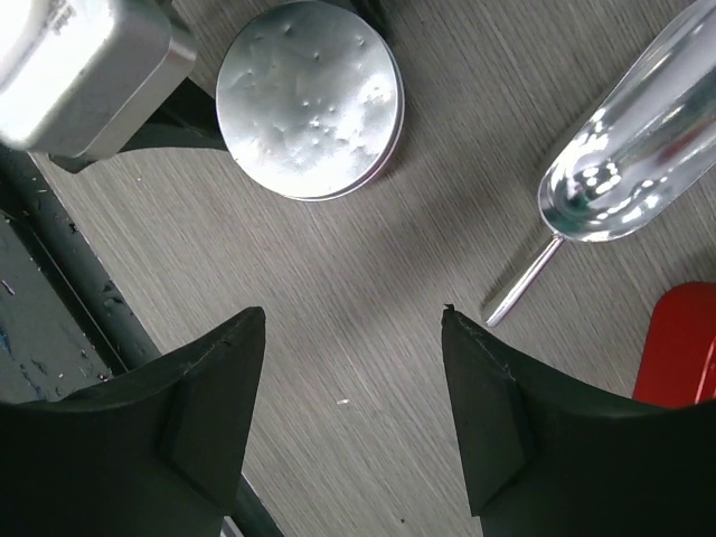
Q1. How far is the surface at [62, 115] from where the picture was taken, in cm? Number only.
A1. 8.9

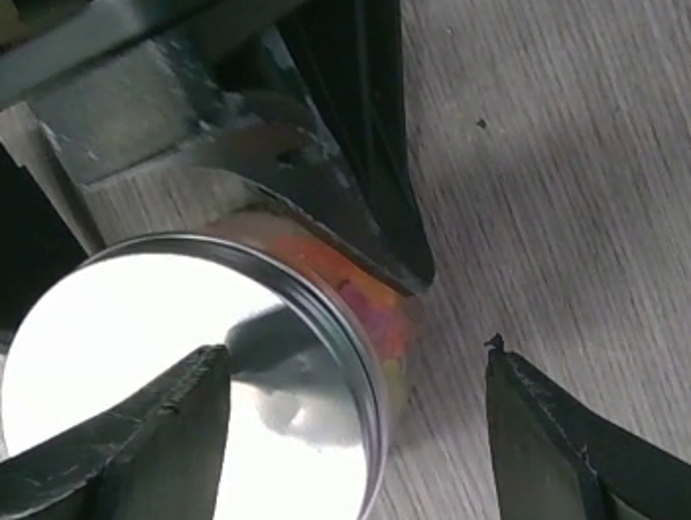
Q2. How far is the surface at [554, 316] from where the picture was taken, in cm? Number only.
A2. 20.6

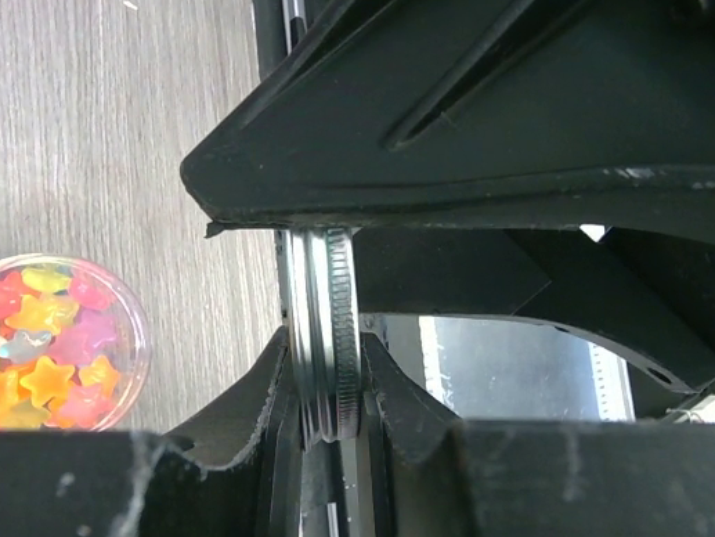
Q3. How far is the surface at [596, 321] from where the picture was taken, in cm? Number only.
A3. 16.1

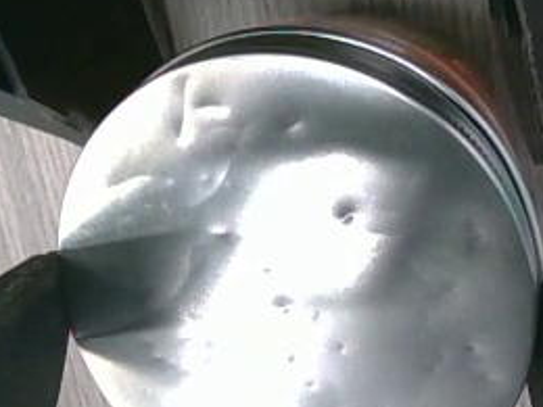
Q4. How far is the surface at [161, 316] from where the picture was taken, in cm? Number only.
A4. 14.1

